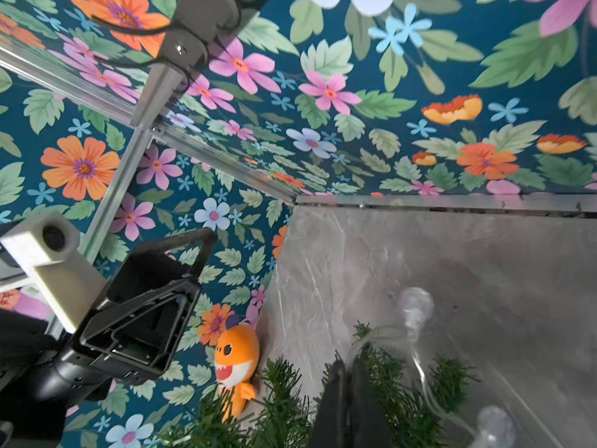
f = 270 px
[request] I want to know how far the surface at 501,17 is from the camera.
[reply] 157 mm.
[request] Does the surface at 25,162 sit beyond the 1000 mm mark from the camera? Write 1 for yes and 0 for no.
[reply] 0
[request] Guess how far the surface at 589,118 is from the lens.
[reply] 190 mm.
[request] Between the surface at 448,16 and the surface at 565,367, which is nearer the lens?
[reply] The surface at 448,16.
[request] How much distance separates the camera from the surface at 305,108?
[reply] 357 mm.
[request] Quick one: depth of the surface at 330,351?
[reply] 522 mm.
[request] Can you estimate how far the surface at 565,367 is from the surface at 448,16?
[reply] 342 mm.
